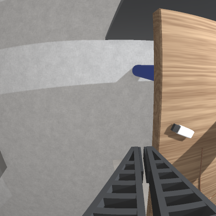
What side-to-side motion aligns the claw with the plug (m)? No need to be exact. Right by 0.08 metres.
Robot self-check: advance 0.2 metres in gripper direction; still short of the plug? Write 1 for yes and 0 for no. 0
